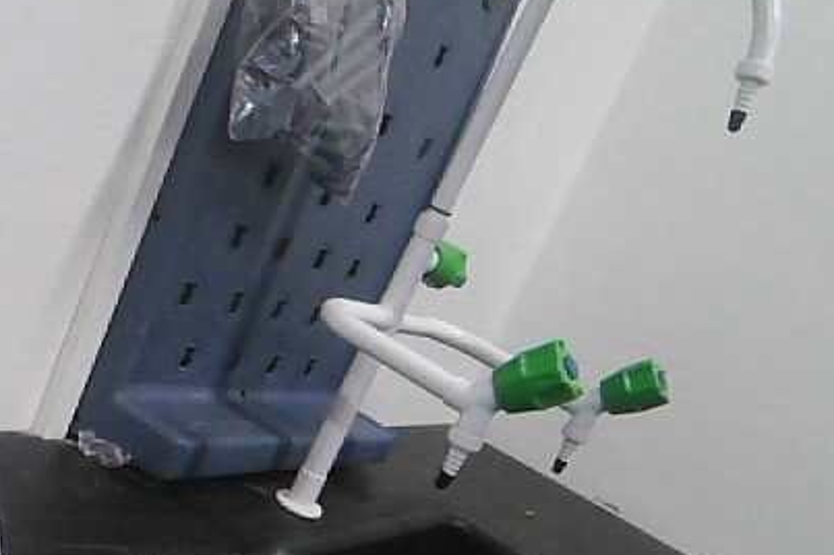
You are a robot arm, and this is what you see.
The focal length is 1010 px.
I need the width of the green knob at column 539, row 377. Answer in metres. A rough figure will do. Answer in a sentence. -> The breadth of the green knob at column 539, row 377 is about 0.05 metres.
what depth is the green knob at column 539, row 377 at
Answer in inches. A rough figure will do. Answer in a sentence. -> The camera is separated from the green knob at column 539, row 377 by 26 inches.
